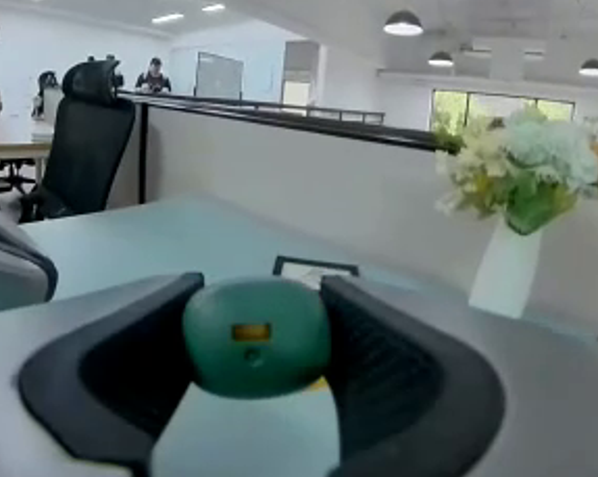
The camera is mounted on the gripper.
Say how much deeper pixel [171, 180] sits than pixel [261, 236]. Report lengths in centimetres.
32.2 centimetres more distance.
Not the pixel distance, the real one: how far is pixel [261, 236] from pixel [263, 134] in centimetres?
Estimated: 25.5 centimetres.
what's the gap in depth from pixel [538, 167] to pixel [136, 71]
Report lengths in centimetres.
421.5 centimetres.
need distance pixel [219, 313] to pixel [505, 42]
Report lengths in centimetres.
approx 651.8 centimetres
Where along the depth axis is pixel [219, 313], counting from the camera in centimetres?
Pixel [219, 313] sits about 8.8 centimetres away.
Pixel [538, 167] to pixel [171, 180], how far in centimetres?
That's roughly 102.0 centimetres.
